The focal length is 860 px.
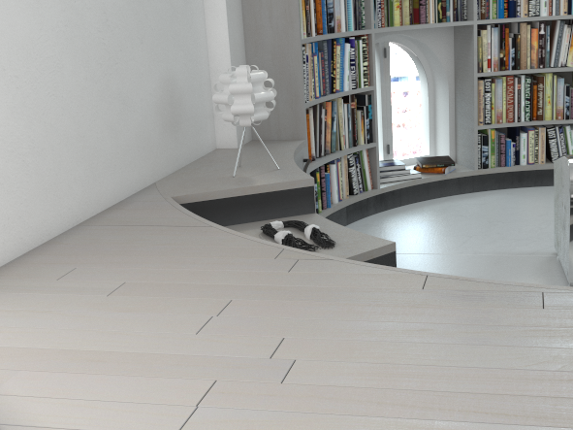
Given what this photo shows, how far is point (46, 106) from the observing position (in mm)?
3307

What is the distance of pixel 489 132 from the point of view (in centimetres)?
647

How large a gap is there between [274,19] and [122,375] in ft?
11.0

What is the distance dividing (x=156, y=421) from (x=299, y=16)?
3.58m

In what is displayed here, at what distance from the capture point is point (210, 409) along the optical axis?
6.14 feet

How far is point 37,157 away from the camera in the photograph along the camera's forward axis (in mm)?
3250

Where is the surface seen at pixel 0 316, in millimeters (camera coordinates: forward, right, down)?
(2534, -828, 296)

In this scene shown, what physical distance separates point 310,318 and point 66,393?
2.23ft

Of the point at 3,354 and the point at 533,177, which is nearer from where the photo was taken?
the point at 3,354

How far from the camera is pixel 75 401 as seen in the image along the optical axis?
77.1 inches

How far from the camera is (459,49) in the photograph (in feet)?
21.4

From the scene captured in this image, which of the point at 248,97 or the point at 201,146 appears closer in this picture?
the point at 248,97

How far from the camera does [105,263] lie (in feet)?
9.77

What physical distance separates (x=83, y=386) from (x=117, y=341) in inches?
10.6

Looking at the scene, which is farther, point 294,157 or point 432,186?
point 432,186

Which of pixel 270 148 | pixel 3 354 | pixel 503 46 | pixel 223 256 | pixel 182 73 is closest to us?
pixel 3 354

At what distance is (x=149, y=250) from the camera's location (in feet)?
10.1

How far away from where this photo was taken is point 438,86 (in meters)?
6.75

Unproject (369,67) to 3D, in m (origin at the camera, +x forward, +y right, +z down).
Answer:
(5.89, 0.57, -1.01)

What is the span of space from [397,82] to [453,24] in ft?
67.6

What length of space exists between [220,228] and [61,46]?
3.11 ft

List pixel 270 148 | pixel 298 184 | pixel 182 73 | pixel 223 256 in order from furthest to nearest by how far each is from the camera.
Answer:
pixel 270 148, pixel 182 73, pixel 298 184, pixel 223 256

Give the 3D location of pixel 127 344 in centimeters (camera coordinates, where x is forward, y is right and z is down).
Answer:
(226, -41, 34)
